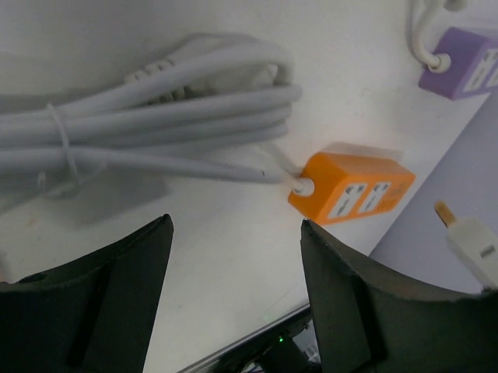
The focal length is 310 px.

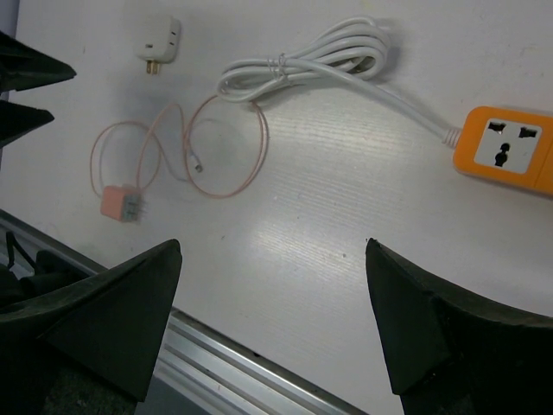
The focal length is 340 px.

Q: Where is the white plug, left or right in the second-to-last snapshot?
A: right
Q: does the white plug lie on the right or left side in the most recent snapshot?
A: left
